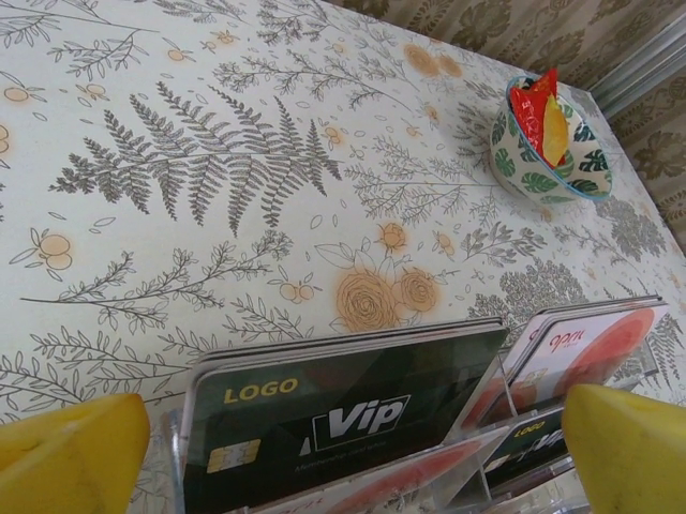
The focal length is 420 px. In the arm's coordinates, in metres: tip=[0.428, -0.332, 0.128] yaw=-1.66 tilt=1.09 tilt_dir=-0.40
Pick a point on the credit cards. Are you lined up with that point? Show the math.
Credit cards: at (343, 412)
Going straight down, the gripper lands at: (342, 414)
Offset right in the image: about 0.002 m
Offset up in the image: about 0.001 m
Image right, in the arm's axes = (cos(yaw), sin(yaw)) = (cos(-1.66), sin(-1.66)) = (-0.089, -0.996)
Image up, in the arm's axes = (-sin(yaw), cos(yaw)) = (0.996, -0.089)
Move = offset right * image right + offset up * image up = 0.002 * (-0.089, -0.996) + 0.001 * (0.996, -0.089) = (0.001, -0.002) m
Target = tip + move = (0.428, -0.332) + (0.001, -0.002) = (0.429, -0.334) m
Distance to move = sqrt(0.001^2 + (-0.002)^2) = 0.002 m
Lined up (within 0.02 m)? 0.002 < 0.02, so yes
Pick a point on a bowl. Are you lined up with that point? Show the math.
Bowl: at (515, 171)
Going straight down, the gripper lands at: (342, 414)
Offset right in the image: about 0.189 m
Offset up in the image: about 0.210 m
Image right, in the arm's axes = (cos(yaw), sin(yaw)) = (cos(-1.66), sin(-1.66)) = (-0.089, -0.996)
Image up, in the arm's axes = (-sin(yaw), cos(yaw)) = (0.996, -0.089)
Move = offset right * image right + offset up * image up = 0.189 * (-0.089, -0.996) + 0.210 * (0.996, -0.089) = (0.192, -0.207) m
Target = tip + move = (0.428, -0.332) + (0.192, -0.207) = (0.620, -0.539) m
Distance to move = sqrt(0.192^2 + (-0.207)^2) = 0.282 m
Lined up (within 0.02 m)? 0.282 >= 0.02, so no
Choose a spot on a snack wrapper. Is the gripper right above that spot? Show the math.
Snack wrapper: at (541, 118)
Going straight down, the gripper lands at: (342, 414)
Offset right in the image: about 0.190 m
Offset up in the image: about 0.239 m
Image right, in the arm's axes = (cos(yaw), sin(yaw)) = (cos(-1.66), sin(-1.66)) = (-0.089, -0.996)
Image up, in the arm's axes = (-sin(yaw), cos(yaw)) = (0.996, -0.089)
Move = offset right * image right + offset up * image up = 0.190 * (-0.089, -0.996) + 0.239 * (0.996, -0.089) = (0.221, -0.211) m
Target = tip + move = (0.428, -0.332) + (0.221, -0.211) = (0.649, -0.543) m
Distance to move = sqrt(0.221^2 + (-0.211)^2) = 0.306 m
Lined up (within 0.02 m)? 0.306 >= 0.02, so no
